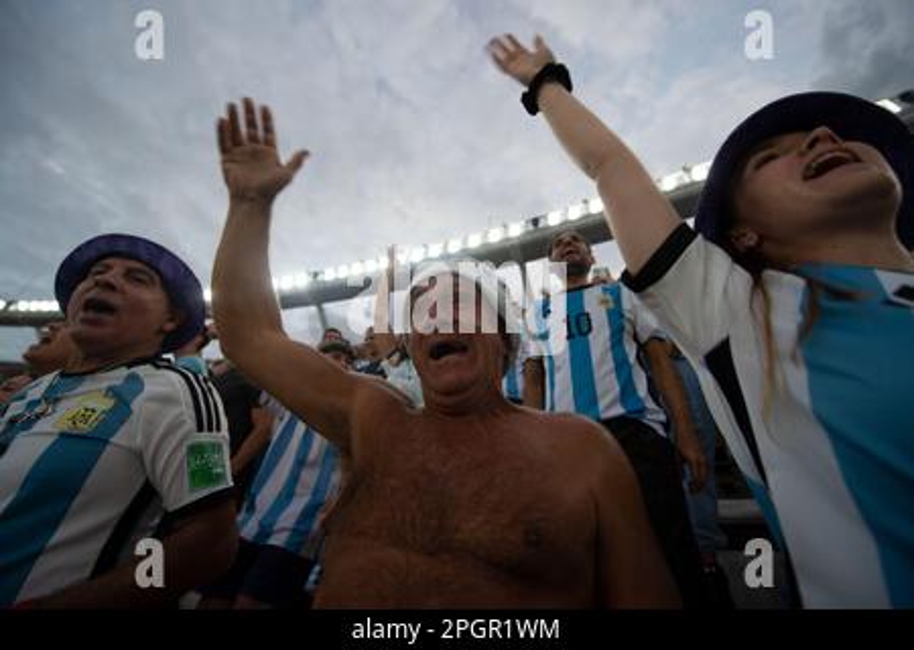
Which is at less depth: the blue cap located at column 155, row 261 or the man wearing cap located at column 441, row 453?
The man wearing cap.
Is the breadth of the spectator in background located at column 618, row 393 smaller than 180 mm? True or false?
False.
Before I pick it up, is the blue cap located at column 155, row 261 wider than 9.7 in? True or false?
True.
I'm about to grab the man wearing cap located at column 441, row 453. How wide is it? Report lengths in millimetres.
465 mm.
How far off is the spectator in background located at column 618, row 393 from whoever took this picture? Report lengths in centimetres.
129.4 cm.
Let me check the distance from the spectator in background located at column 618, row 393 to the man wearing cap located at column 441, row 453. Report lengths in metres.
0.689 m.
